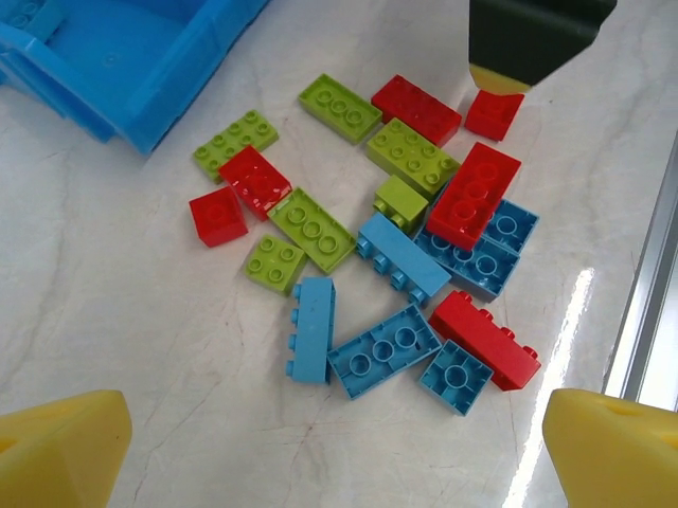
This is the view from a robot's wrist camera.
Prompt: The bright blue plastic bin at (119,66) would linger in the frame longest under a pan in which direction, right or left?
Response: Left

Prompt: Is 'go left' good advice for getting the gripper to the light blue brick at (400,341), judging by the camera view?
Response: No

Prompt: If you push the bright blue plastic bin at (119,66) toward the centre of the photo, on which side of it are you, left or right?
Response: Left

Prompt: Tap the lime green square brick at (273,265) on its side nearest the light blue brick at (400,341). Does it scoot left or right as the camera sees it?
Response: Left

